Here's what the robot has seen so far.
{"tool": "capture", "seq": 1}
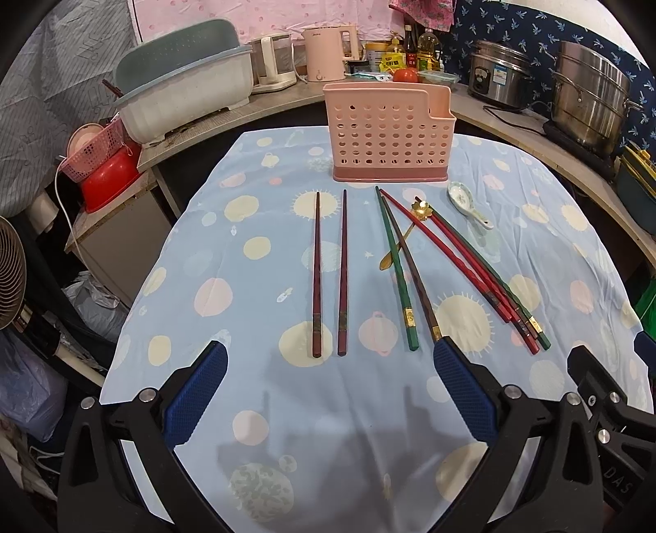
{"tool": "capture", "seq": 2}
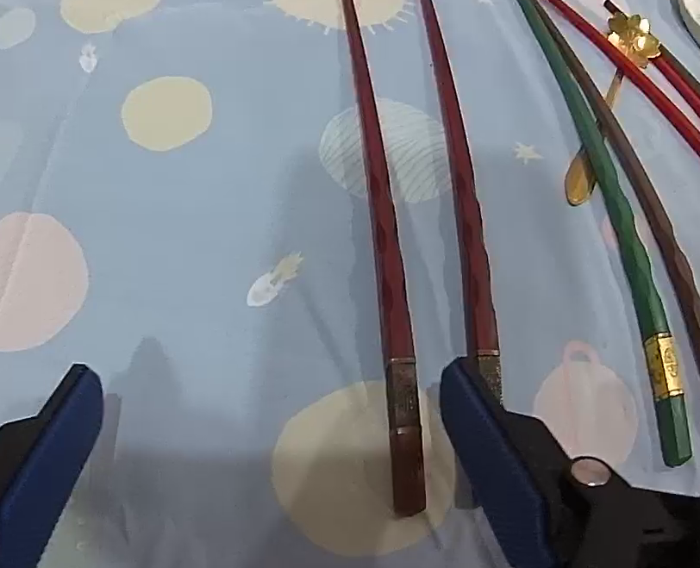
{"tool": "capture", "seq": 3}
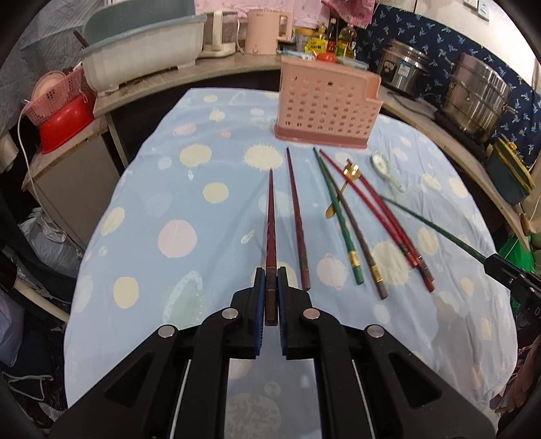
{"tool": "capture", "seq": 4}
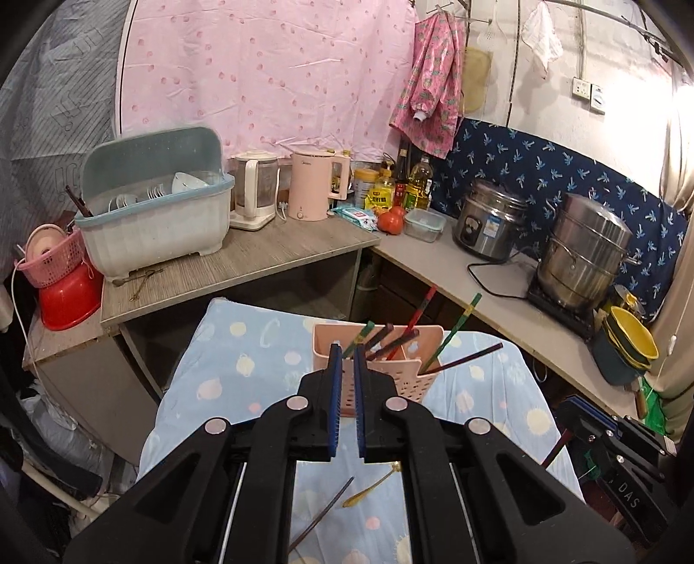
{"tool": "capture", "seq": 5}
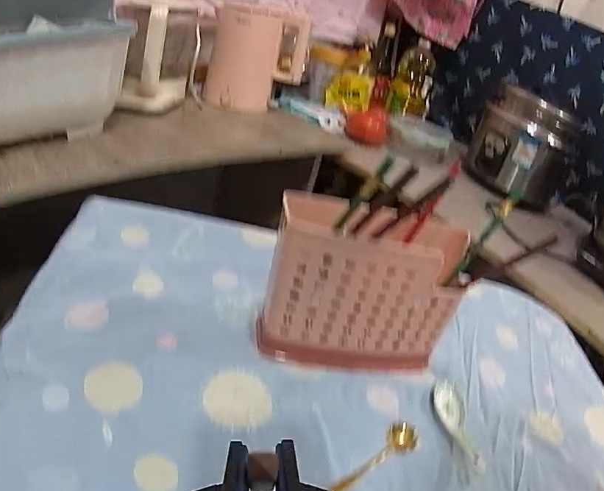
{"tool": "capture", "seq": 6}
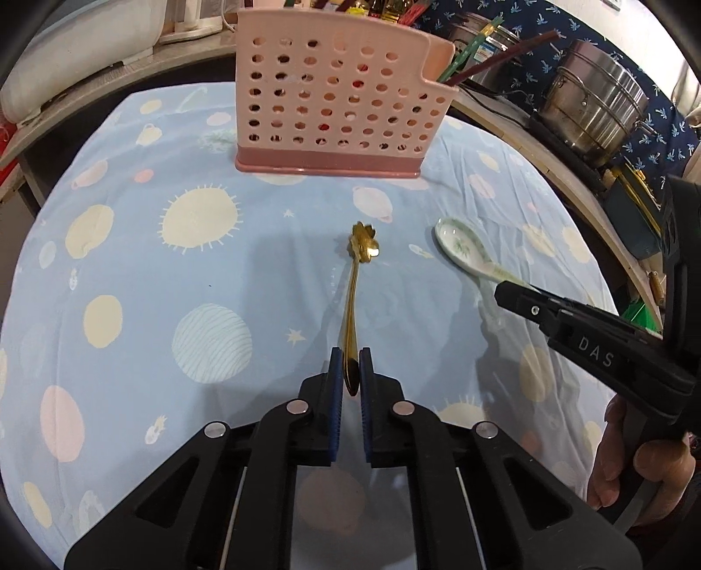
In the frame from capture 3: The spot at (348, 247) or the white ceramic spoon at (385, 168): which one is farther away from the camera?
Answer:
The white ceramic spoon at (385, 168)
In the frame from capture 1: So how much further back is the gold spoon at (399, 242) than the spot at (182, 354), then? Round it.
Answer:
7 centimetres
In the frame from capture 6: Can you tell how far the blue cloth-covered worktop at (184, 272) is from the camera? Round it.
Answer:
15 centimetres
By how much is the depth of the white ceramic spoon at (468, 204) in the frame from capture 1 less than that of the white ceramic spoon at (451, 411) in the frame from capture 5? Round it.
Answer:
11 centimetres
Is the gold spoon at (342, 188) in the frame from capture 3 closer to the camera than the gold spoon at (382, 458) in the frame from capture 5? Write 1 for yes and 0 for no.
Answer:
1
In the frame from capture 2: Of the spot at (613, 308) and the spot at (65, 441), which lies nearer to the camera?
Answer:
The spot at (65, 441)
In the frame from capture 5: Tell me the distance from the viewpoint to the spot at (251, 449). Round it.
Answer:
33 centimetres
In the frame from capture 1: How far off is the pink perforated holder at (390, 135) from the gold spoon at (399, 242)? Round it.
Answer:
15 centimetres
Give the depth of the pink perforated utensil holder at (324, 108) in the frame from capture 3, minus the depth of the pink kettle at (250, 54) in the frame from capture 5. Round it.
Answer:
-57 centimetres
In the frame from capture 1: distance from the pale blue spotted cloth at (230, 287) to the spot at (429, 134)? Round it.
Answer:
33 centimetres
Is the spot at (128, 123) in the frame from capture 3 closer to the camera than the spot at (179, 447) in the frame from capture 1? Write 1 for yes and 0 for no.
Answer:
0
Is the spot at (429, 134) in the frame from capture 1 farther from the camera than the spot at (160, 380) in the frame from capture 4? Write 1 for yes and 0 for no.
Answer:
0
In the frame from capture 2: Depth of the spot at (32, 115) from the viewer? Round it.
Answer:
17 centimetres
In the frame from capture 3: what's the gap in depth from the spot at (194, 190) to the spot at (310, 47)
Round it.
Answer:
50 centimetres
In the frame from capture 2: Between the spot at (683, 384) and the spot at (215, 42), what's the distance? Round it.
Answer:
21 centimetres
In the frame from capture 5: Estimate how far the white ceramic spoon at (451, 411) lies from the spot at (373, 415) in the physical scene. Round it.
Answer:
9 centimetres
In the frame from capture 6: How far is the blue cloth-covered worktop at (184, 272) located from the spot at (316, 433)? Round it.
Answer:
13 centimetres
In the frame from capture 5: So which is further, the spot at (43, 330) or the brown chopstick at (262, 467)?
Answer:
The spot at (43, 330)
